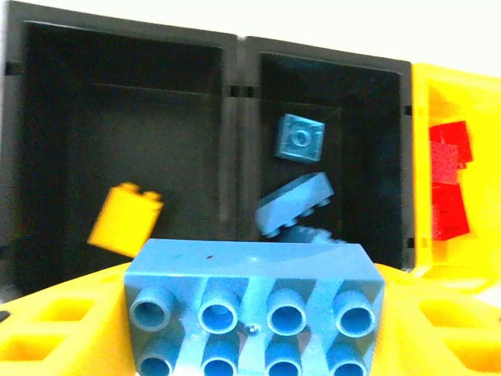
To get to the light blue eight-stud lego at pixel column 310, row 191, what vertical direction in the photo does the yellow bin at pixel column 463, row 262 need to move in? up
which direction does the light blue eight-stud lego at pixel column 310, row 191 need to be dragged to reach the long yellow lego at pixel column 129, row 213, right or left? left
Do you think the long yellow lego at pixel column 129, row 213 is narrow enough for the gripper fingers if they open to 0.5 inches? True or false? false
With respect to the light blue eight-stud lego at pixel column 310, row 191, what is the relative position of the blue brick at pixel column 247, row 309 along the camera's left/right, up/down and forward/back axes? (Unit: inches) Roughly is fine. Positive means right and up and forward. [-2, -1, -6]
